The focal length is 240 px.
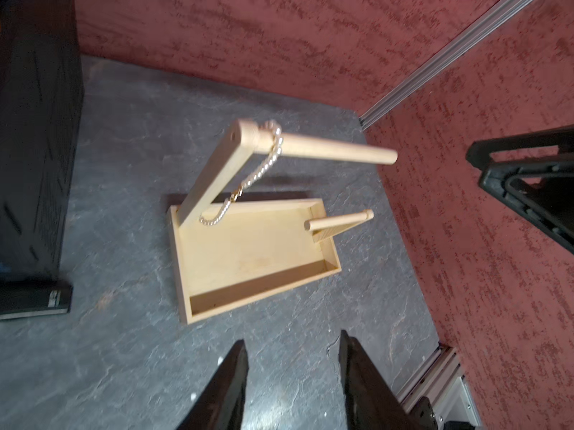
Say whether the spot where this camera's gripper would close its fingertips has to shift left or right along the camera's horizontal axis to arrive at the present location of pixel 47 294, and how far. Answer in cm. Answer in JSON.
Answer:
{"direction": "left", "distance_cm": 24.5}

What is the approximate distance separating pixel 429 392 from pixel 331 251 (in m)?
0.433

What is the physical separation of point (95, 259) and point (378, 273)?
1.875 feet

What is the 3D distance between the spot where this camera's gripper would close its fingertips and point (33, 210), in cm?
19.9

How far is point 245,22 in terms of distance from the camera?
0.418m

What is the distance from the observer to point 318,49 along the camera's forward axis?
0.517m

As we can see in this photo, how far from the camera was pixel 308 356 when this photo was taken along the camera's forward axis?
0.435 m

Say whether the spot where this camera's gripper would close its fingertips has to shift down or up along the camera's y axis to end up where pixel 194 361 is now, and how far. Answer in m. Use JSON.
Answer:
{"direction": "down", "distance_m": 0.138}

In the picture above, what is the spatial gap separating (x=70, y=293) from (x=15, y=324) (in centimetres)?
5.3

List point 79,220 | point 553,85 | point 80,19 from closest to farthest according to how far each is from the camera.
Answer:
point 79,220
point 80,19
point 553,85

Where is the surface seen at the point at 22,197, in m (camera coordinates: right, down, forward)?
(-0.149, -0.009, 0.142)

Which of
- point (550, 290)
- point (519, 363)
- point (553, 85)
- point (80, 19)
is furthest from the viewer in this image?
point (519, 363)

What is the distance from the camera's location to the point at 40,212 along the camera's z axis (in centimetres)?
19.0

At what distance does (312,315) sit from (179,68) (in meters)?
0.513

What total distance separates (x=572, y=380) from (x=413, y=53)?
0.807 meters

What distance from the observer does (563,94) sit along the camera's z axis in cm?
48.6

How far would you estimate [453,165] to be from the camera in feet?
2.154

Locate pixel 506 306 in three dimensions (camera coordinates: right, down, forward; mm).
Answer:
(560, 219, 595)

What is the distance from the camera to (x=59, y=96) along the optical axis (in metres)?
0.219

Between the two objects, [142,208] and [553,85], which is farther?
[553,85]

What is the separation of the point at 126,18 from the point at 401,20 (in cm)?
51.2

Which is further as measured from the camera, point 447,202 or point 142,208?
point 447,202

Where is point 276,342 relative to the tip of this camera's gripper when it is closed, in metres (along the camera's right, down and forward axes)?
(-0.020, 0.151, 0.315)

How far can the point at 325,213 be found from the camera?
1.704ft

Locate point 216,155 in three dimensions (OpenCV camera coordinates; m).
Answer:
(-0.061, -0.049, 0.215)

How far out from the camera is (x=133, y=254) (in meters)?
0.337

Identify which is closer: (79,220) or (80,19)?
(79,220)
